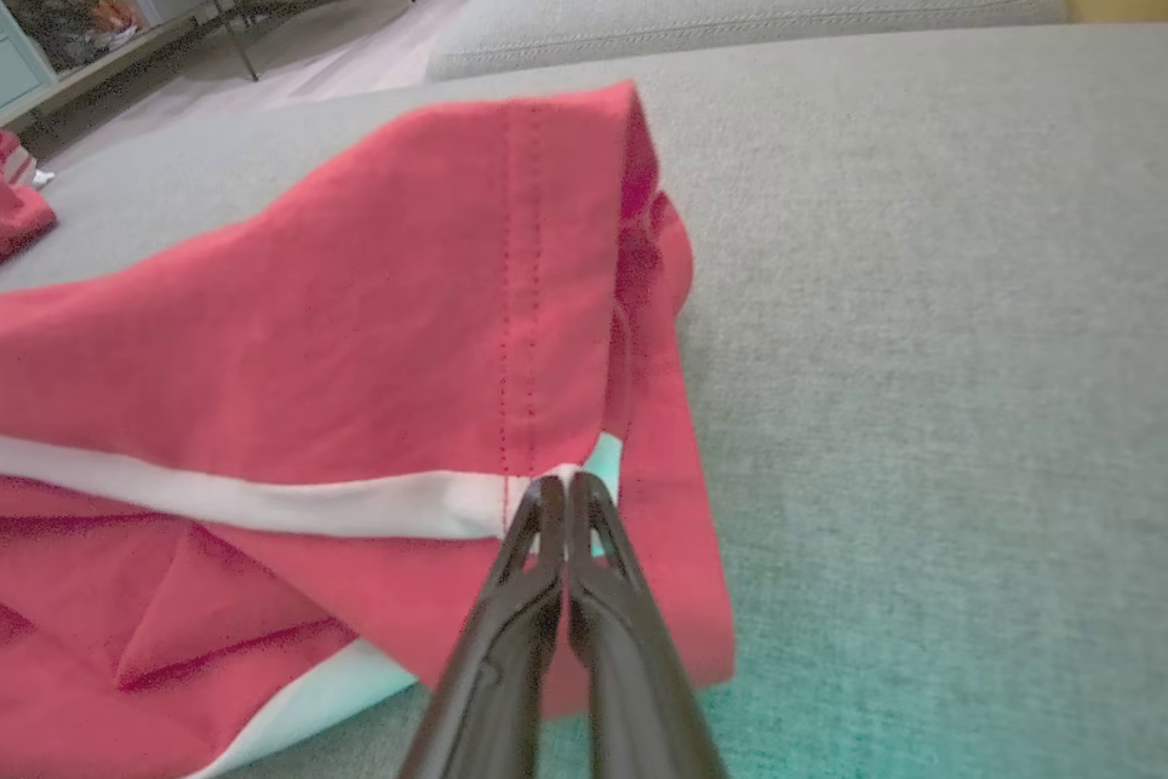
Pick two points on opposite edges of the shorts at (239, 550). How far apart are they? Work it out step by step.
True span ≈ 10.8 cm
Endpoints: (195, 239), (269, 751)
Apparent span = √((269 − 195)² + (751 − 239)²) = 517 px
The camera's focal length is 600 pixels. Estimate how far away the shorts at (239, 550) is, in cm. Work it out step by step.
Depth = focal length × true span ÷ apparent span = 600 × 10.8 ÷ 517 = 12.5 cm
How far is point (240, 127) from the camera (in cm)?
39.0
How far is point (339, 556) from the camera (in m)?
0.126
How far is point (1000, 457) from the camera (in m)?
0.129
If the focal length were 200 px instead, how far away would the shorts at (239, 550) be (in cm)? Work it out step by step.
Depth = focal length × true span ÷ apparent span = 200 × 10.8 ÷ 517 = 4.2 cm
